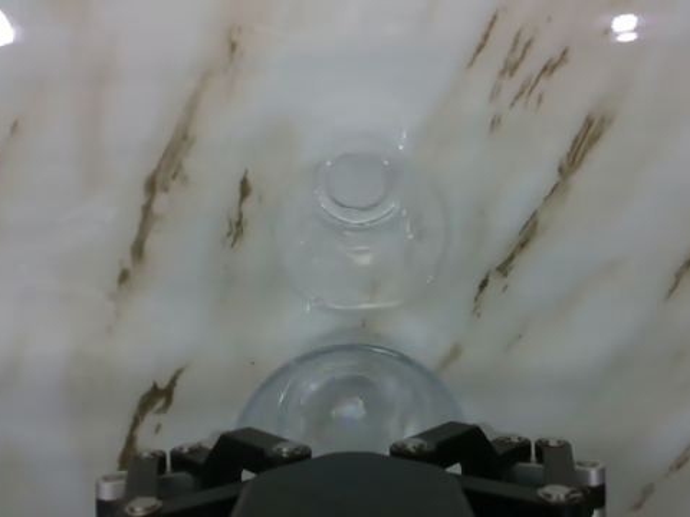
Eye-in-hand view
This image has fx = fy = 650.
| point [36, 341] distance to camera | 39.1 cm |
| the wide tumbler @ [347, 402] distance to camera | 38.9 cm |
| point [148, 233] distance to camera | 36.4 cm |
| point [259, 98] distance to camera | 33.4 cm |
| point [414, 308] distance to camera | 37.6 cm |
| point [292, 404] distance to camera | 39.2 cm |
